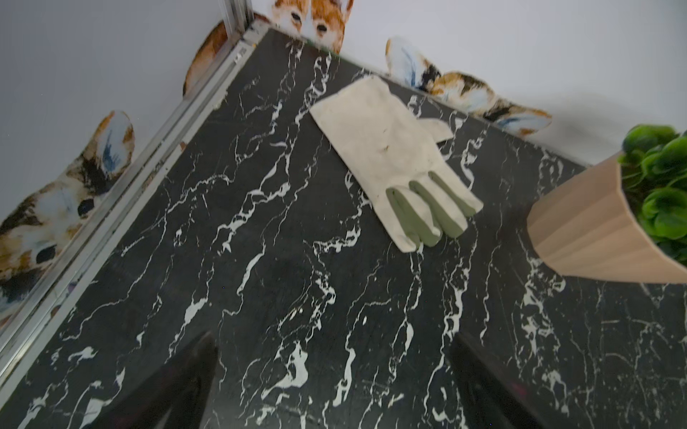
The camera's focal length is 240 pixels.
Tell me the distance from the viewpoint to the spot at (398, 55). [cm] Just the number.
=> 40.0
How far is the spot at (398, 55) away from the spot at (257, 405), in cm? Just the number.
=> 48.8
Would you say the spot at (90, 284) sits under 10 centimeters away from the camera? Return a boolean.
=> False
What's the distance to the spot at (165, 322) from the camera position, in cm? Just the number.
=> 25.3
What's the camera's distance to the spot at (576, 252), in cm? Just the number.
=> 27.7
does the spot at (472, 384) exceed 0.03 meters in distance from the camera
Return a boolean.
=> True
